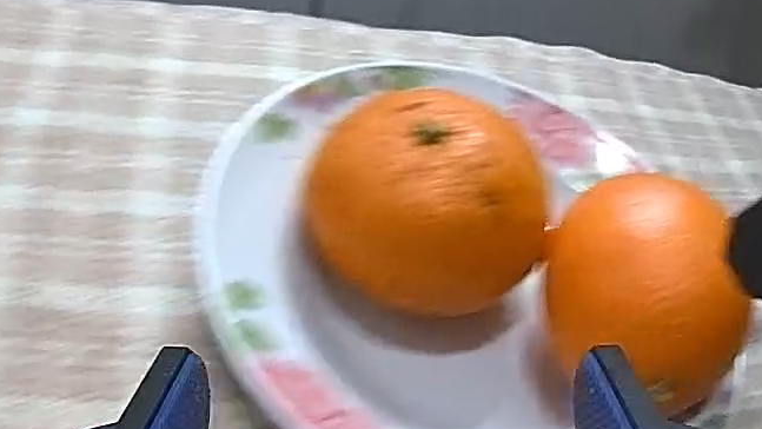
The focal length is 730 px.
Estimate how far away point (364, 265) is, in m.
0.194
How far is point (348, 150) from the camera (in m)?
0.200
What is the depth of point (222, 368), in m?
0.198
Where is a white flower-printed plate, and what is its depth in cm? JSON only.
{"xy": [444, 417], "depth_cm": 19.9}
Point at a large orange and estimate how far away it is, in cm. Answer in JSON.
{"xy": [424, 193], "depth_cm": 18.8}
